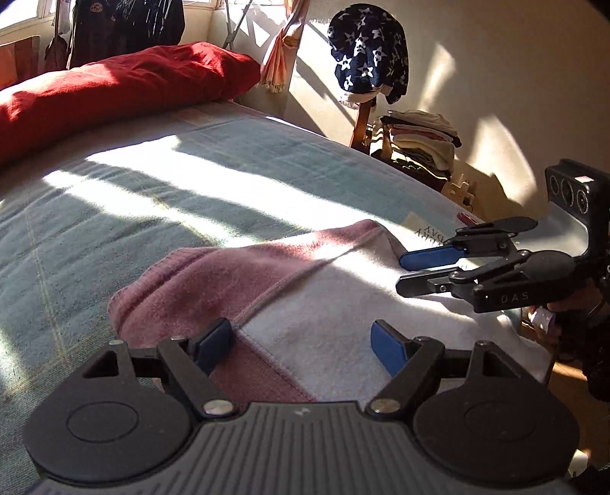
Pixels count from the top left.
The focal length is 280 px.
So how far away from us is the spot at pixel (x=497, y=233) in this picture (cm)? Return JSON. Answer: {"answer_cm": 21.0}
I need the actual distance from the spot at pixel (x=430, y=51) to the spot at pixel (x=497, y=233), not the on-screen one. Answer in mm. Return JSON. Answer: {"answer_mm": 1373}
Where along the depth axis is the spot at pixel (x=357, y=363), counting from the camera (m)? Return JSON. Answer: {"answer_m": 0.140}
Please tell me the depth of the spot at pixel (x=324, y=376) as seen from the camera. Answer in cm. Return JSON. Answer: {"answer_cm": 13.0}
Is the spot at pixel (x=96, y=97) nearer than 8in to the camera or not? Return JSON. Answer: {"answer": false}
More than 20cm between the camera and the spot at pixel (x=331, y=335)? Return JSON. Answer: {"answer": false}
